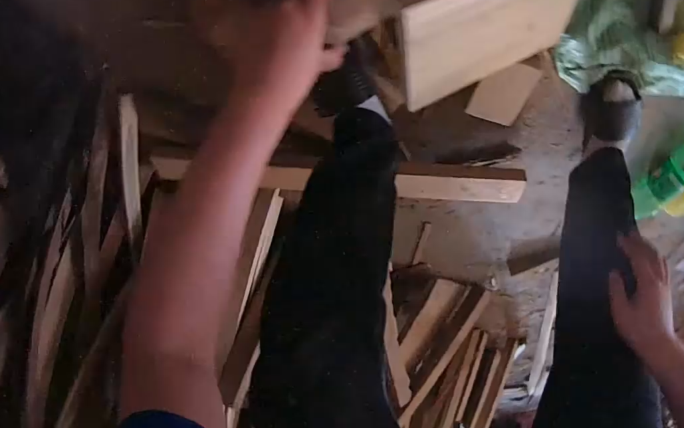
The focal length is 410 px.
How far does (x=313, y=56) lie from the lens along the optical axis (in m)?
0.346

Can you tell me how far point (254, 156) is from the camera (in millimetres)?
338

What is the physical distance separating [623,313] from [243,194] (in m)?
0.440

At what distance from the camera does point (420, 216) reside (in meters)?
1.002

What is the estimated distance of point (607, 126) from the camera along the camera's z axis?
2.142ft

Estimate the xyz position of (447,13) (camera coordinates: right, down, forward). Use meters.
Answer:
(0.105, -0.211, 0.389)

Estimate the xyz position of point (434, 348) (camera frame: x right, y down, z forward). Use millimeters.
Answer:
(268, 428, 1232)

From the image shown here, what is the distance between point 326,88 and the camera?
2.108 ft

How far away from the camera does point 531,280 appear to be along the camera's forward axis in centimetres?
125.9

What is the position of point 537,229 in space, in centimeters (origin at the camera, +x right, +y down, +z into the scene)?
(52.5, 5.1, 103.0)

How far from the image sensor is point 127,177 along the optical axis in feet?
2.715

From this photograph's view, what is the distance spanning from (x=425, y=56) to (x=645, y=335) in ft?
1.404

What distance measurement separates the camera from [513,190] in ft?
2.548

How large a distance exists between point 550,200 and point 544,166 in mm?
155

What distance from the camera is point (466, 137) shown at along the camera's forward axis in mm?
761
